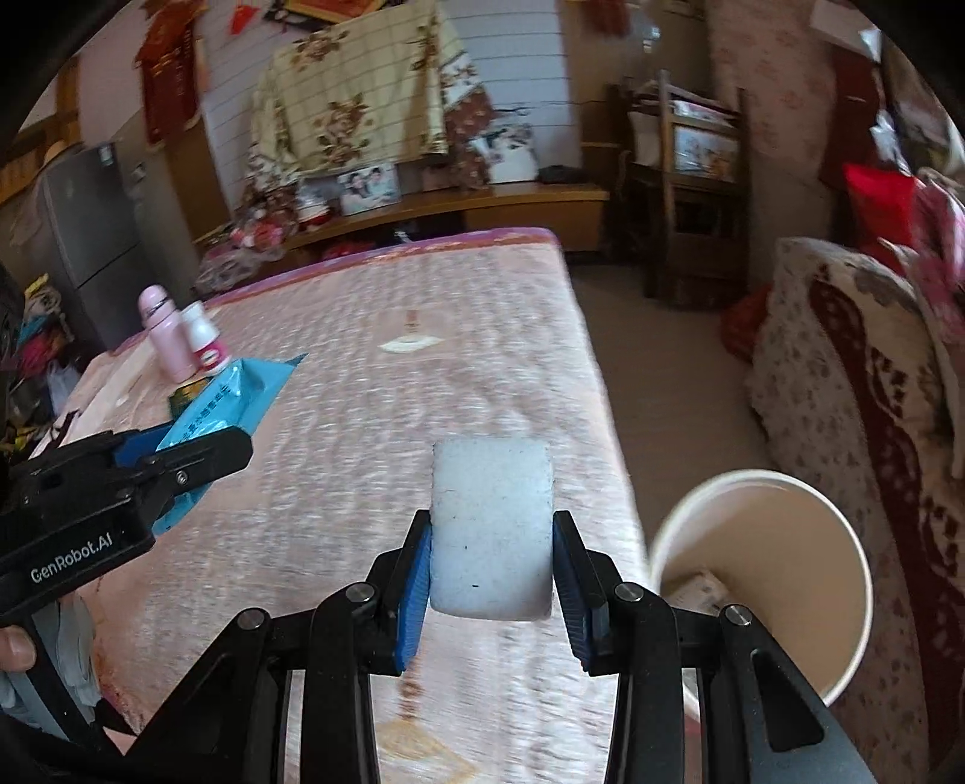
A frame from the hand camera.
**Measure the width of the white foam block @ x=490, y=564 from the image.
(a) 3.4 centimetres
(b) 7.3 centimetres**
(a)

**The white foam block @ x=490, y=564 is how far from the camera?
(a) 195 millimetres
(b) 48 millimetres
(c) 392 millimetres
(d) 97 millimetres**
(d)

